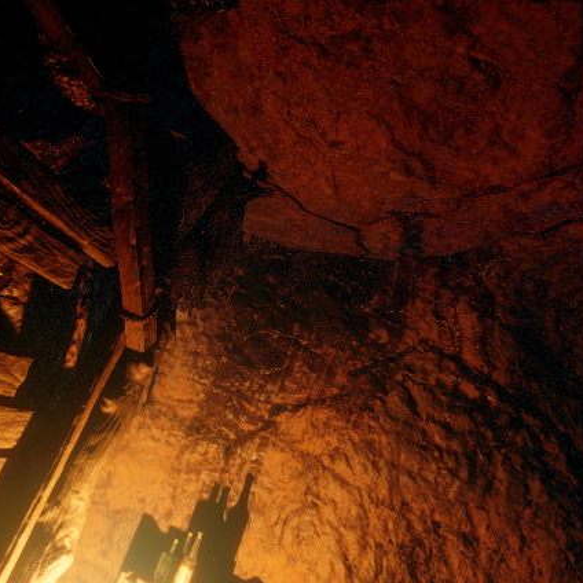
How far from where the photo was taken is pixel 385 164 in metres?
3.15

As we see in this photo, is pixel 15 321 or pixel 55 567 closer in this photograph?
pixel 15 321

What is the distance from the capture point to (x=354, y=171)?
11.0ft

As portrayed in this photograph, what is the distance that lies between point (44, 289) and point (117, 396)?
970 millimetres

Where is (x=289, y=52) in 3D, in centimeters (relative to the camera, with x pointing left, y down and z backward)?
(1, -145, -253)

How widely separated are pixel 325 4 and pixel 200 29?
3.20 feet

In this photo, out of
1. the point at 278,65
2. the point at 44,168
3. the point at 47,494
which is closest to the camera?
the point at 44,168

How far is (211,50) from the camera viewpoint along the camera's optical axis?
2.74m

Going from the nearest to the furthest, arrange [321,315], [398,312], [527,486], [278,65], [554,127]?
[554,127] < [278,65] < [527,486] < [398,312] < [321,315]

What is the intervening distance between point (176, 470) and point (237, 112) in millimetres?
3648

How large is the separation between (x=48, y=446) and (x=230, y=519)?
2360 mm

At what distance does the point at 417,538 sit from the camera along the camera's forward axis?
4.11 m

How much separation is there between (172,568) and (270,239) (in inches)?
134

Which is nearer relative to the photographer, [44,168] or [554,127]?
[44,168]

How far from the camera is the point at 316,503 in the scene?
4281mm

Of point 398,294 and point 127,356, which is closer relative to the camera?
point 127,356

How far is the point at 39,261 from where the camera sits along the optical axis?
2.42m

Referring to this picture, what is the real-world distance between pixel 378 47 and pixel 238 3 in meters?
0.83

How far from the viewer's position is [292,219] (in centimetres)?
474

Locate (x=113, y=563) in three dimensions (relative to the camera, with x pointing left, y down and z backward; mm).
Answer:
(1821, 2714, -4587)

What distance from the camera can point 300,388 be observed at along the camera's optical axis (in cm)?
487

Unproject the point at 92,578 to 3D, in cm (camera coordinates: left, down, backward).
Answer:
(198, 280, -447)

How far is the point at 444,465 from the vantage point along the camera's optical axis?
13.7 feet
